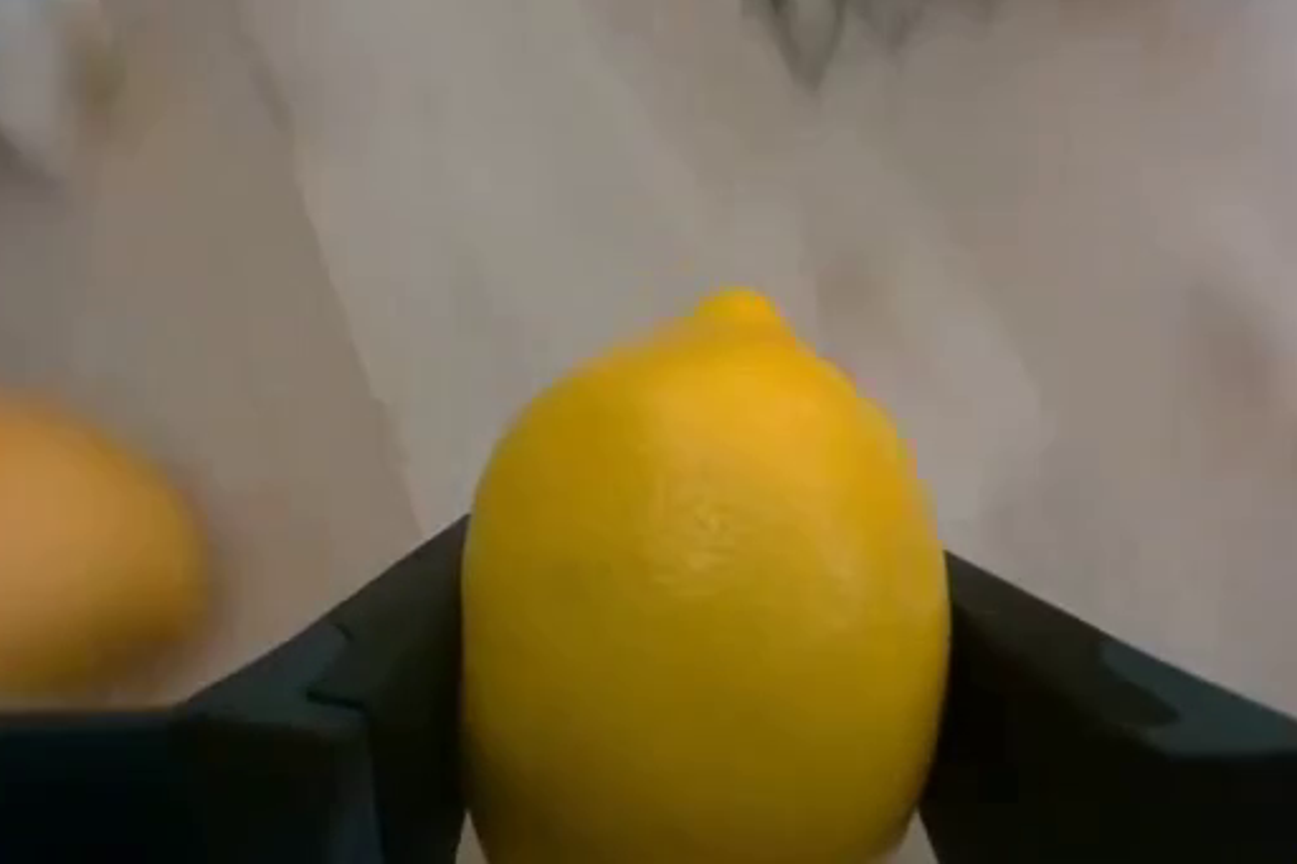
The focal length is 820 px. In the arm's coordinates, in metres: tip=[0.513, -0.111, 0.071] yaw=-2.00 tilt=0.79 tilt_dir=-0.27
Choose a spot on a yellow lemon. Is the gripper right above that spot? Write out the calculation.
Yellow lemon: at (702, 589)
Where the gripper would land: (697, 551)
Offset right in the picture ≈ 0.003 m
Offset up in the picture ≈ -0.013 m
Picture right, in the arm's axes = (cos(yaw), sin(yaw)) = (cos(-2.00), sin(-2.00)) = (-0.416, -0.909)
Picture up, in the arm's axes = (-sin(yaw), cos(yaw)) = (0.909, -0.416)
Move = offset right × picture right + offset up × picture up = 0.003 × (-0.416, -0.909) + (-0.013) × (0.909, -0.416) = (-0.013, 0.003) m
Target = tip + move = (0.513, -0.111) + (-0.013, 0.003) = (0.500, -0.108) m
Length of the move = √((-0.013)² + 0.003²) = 0.013 m
Lined up (within 0.02 m)? 0.013 < 0.02, so yes
